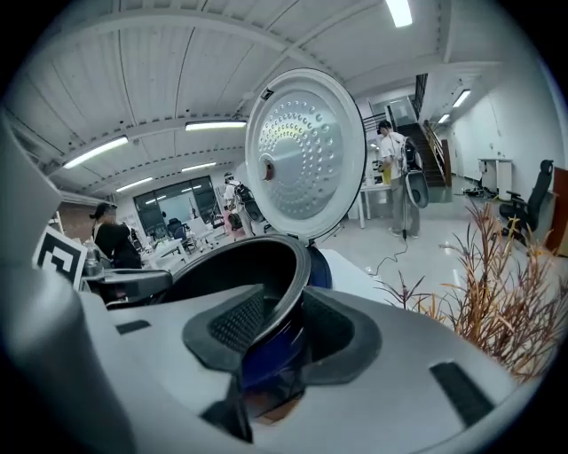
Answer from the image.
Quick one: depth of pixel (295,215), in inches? 9.1 inches.
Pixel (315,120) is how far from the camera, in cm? 14.1 centimeters.
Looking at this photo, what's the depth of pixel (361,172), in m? 0.110 meters.
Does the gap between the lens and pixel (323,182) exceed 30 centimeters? No.
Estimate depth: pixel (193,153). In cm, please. 341.9 centimeters.
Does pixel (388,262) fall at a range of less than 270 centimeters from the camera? Yes.
